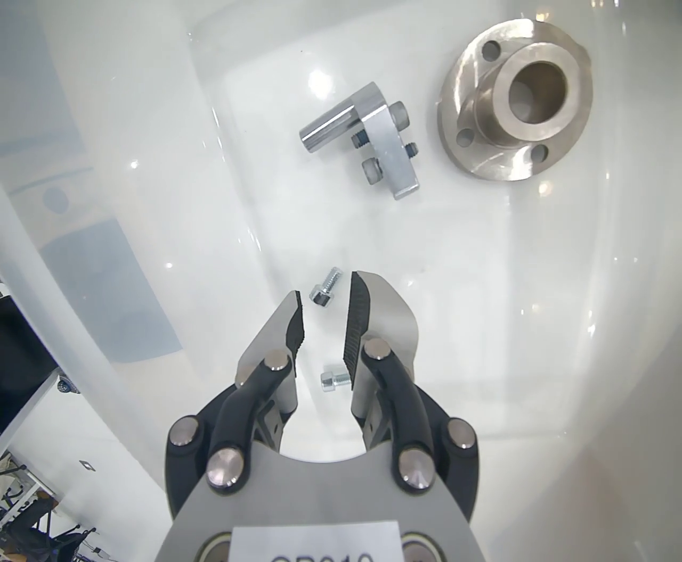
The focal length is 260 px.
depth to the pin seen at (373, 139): 94 mm
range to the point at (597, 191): 106 mm
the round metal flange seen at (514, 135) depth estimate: 85 mm
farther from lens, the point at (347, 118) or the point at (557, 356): the point at (557, 356)
